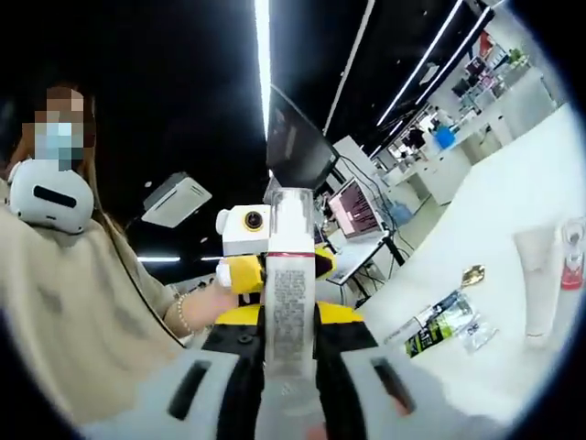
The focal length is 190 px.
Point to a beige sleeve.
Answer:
(82, 313)

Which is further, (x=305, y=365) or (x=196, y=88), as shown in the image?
(x=196, y=88)

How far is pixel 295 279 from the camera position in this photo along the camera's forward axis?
0.337 ft

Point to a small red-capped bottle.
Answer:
(573, 266)

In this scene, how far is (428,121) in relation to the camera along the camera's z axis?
4021 millimetres

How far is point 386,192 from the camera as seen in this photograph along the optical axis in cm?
350.5

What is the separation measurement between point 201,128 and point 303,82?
1595 millimetres

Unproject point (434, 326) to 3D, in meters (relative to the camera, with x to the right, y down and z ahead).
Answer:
(0.276, 0.207, 0.249)

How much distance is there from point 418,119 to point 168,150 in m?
6.212

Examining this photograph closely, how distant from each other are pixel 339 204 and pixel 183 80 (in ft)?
6.002

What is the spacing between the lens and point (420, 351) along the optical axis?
225 millimetres

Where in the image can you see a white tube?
[538,284]

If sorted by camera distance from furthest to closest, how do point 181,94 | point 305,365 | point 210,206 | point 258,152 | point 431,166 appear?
point 210,206 → point 258,152 → point 431,166 → point 181,94 → point 305,365

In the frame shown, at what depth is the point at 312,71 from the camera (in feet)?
7.023

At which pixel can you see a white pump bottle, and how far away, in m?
(289, 294), 0.100 m

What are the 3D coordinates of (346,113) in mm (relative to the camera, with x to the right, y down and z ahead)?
(1239, -2371, 3709)

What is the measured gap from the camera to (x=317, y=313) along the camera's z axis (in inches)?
3.86

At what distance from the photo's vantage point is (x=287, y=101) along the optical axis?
0.532 metres

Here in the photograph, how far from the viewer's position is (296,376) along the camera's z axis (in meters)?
0.086

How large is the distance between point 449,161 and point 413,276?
2.370 m

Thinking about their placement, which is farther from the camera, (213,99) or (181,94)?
(213,99)
